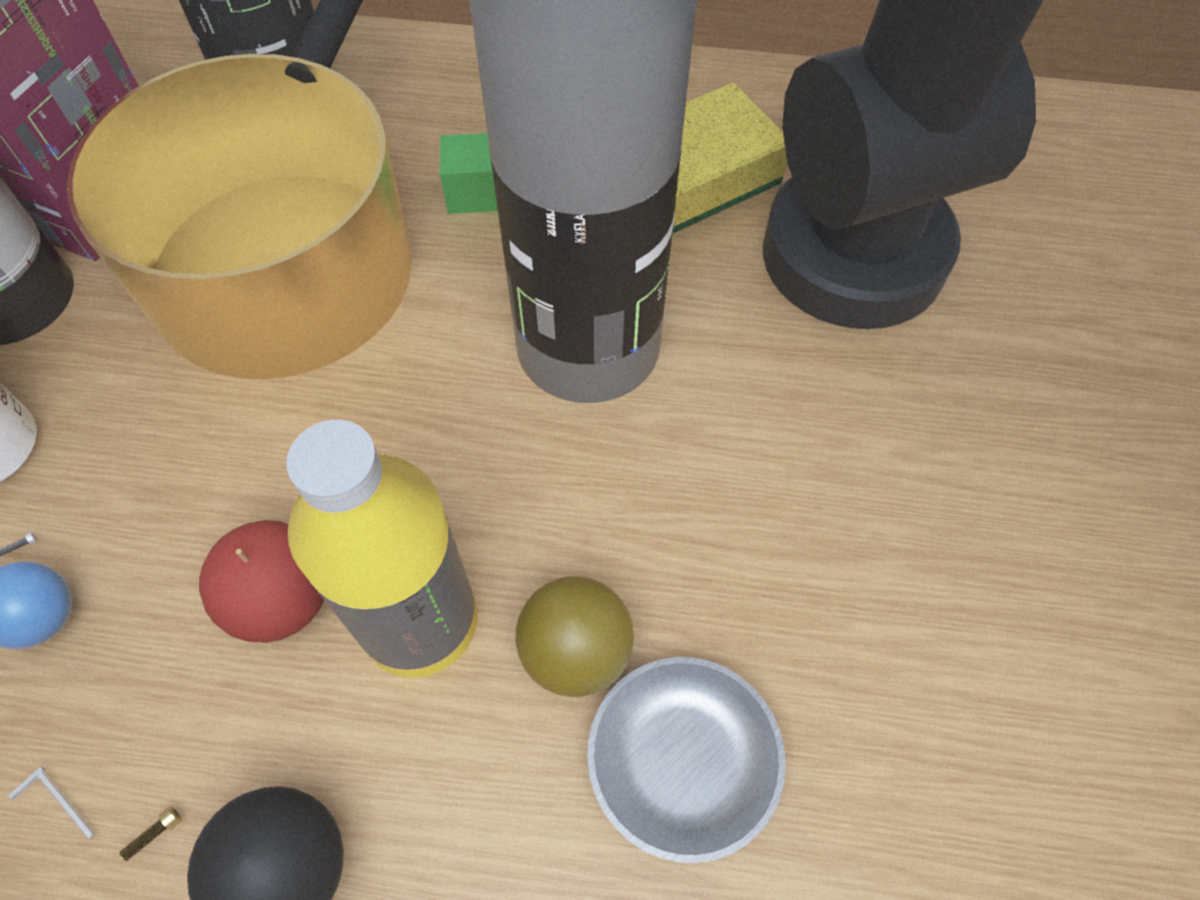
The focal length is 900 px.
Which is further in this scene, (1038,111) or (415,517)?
(1038,111)

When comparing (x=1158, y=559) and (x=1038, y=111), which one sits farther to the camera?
(x=1038, y=111)

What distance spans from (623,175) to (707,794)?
0.281 m

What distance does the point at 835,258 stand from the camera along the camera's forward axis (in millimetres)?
536

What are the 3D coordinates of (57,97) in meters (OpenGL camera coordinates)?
(-0.307, 0.199, -0.509)

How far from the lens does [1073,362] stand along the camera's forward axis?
54.2 cm

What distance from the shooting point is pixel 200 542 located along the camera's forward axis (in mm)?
484

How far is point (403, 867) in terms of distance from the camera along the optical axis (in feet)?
1.337

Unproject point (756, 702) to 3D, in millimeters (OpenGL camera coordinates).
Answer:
(74, -120, -428)

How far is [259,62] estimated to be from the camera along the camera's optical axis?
1.752ft

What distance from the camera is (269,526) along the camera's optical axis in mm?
436

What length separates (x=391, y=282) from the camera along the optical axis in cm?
54.0

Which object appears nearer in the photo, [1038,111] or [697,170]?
[697,170]

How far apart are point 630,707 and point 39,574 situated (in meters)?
0.295

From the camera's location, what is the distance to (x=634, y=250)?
1.382 feet

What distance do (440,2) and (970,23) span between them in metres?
1.566

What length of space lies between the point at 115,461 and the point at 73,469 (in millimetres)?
23
